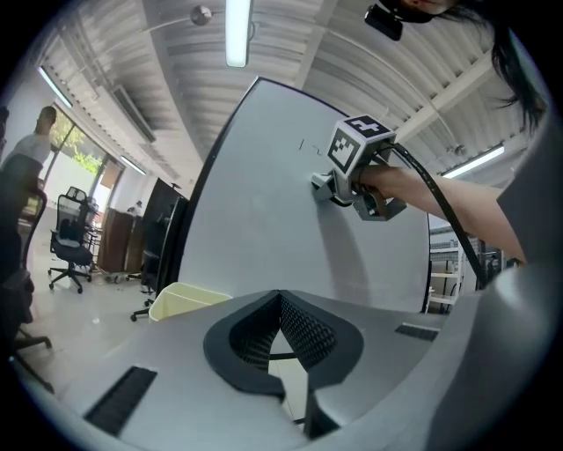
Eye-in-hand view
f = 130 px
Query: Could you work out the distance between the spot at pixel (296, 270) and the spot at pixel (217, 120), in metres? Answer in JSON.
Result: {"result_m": 2.685}
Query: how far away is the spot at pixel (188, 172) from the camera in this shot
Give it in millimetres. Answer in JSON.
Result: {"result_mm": 3395}
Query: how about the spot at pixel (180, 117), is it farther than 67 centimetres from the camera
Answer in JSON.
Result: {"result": true}
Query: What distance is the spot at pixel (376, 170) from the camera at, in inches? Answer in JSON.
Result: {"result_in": 7.2}
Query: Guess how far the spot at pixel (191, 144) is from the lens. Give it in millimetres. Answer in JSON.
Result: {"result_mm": 2212}
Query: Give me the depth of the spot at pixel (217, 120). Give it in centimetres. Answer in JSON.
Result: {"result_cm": 181.3}
